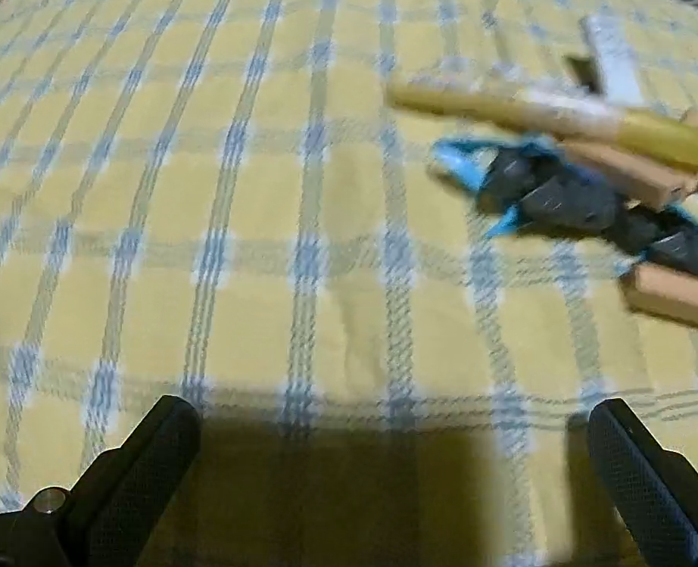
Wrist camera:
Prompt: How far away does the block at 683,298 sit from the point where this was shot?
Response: Approximately 120 millimetres.

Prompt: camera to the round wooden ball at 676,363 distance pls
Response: I can't answer that: there isn't a round wooden ball in the photo.

